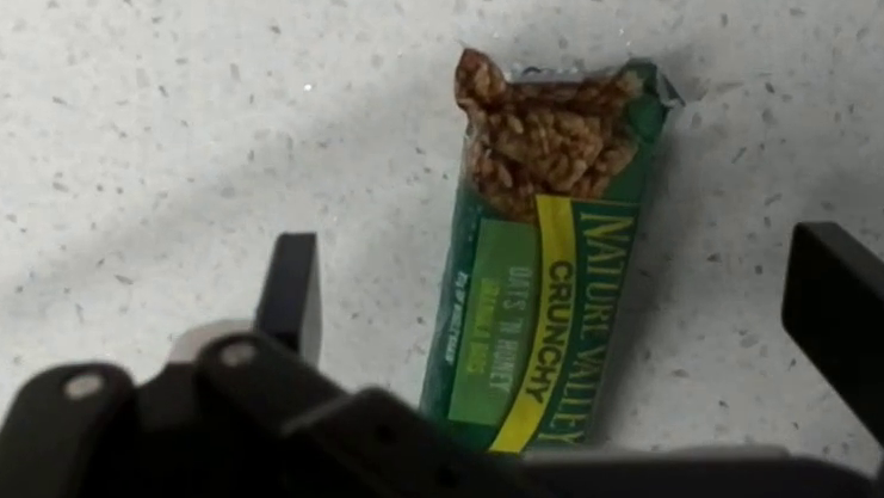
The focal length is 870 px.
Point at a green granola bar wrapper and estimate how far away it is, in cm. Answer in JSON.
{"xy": [564, 130], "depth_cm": 18.5}
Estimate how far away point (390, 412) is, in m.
0.093
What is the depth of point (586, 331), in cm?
19.9
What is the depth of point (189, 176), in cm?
21.4
